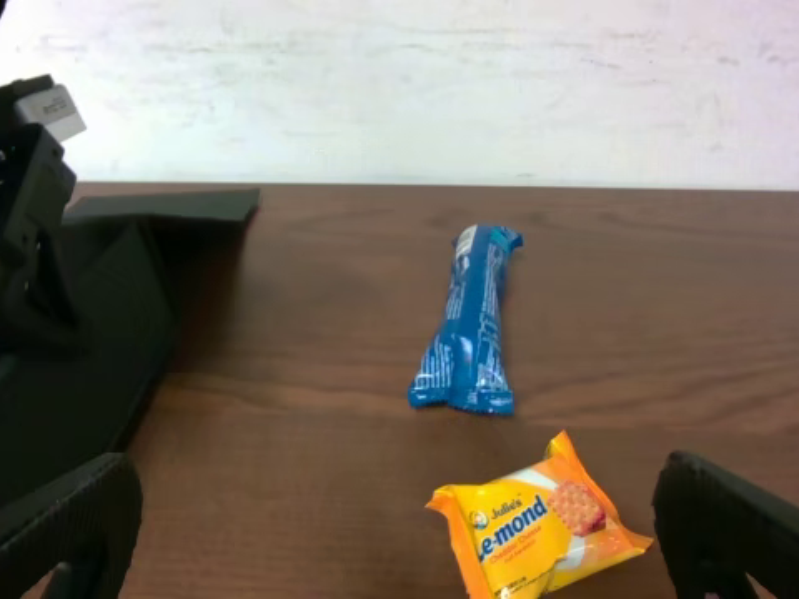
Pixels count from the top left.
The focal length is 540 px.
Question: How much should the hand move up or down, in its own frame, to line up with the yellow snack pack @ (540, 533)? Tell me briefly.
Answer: A correction of 117 millimetres down.

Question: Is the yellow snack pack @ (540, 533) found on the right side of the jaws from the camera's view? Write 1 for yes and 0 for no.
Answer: 1

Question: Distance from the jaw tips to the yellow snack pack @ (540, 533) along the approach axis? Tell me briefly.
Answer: 97 millimetres more.

